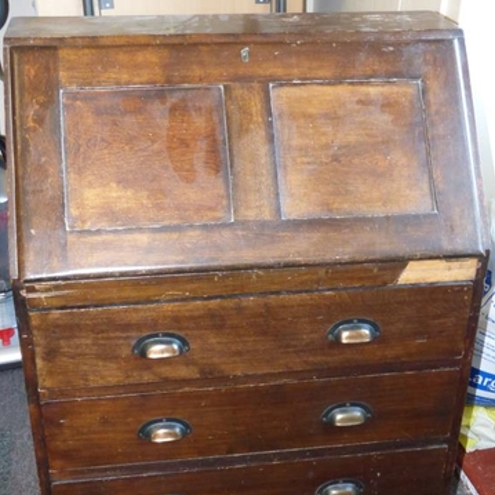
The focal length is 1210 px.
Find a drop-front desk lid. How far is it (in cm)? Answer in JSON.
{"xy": [236, 141], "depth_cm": 190.3}
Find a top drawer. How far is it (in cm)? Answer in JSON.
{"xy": [248, 338], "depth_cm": 195.7}
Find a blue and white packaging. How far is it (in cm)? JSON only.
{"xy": [492, 321], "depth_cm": 247.4}
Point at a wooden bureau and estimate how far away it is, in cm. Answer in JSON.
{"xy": [244, 277], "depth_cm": 189.6}
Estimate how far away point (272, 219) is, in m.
1.91
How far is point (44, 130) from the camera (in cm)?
185.7
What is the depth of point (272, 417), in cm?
204.7
